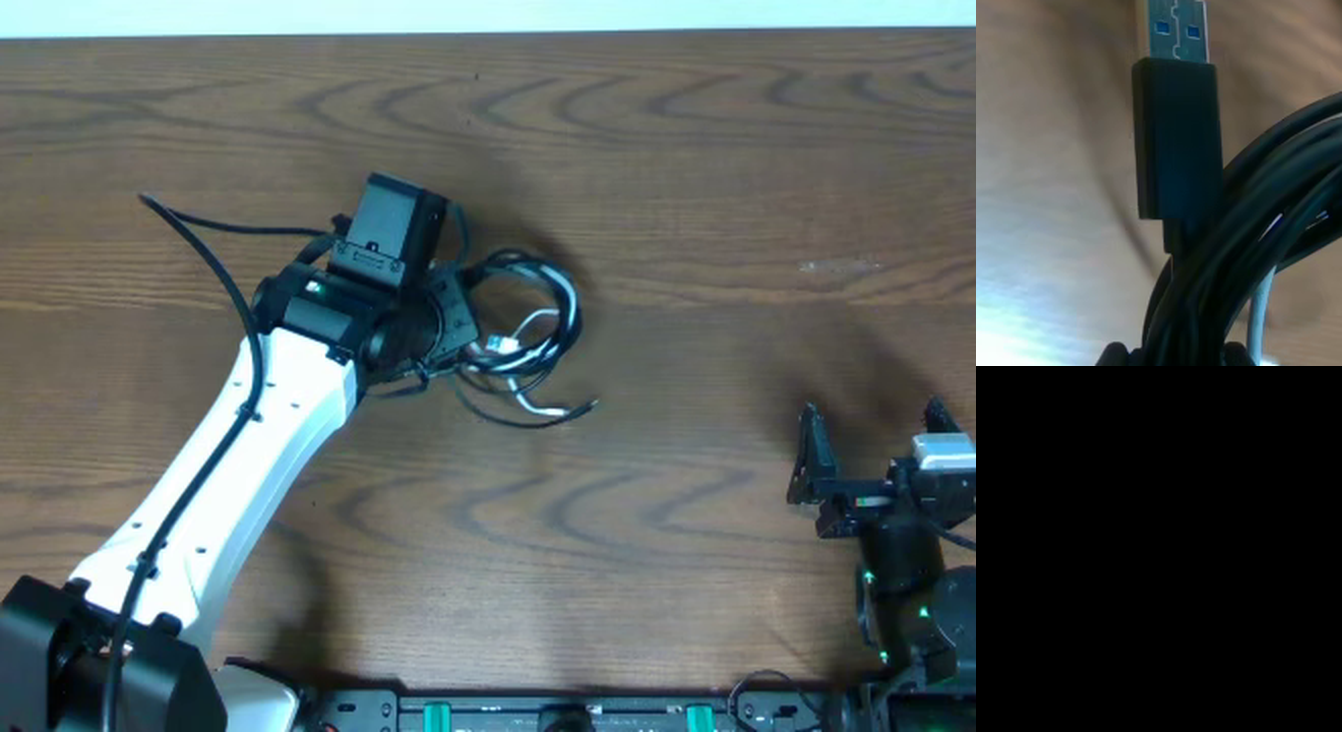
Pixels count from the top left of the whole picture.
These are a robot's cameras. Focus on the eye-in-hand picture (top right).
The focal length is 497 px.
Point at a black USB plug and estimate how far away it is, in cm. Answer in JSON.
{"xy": [1174, 109], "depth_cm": 9.5}
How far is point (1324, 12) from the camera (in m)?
0.247
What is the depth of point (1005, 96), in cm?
20.6
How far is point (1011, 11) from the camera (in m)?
0.201
